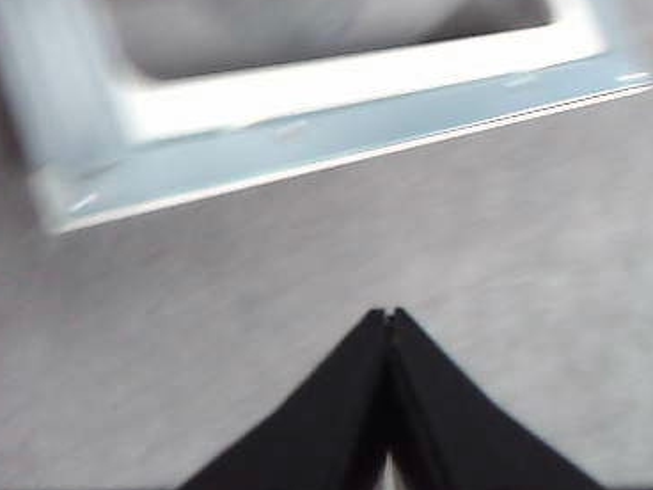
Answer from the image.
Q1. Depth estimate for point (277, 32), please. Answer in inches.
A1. 13.7

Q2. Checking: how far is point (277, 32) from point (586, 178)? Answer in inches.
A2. 7.3

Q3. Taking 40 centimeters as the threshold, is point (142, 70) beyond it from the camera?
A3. nope

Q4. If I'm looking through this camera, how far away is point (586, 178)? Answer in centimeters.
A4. 42.2

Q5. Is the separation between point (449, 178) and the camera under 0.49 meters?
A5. yep

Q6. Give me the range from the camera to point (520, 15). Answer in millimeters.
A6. 423

